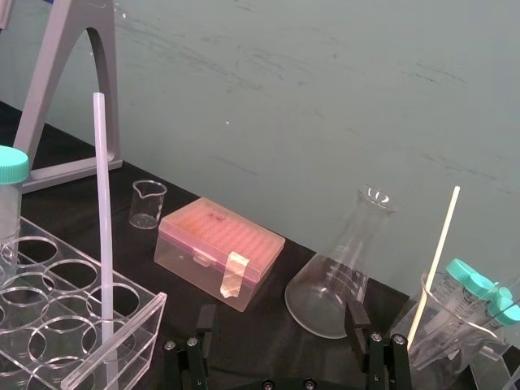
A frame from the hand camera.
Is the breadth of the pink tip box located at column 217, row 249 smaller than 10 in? yes
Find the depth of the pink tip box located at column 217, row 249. That's 12.3 in.
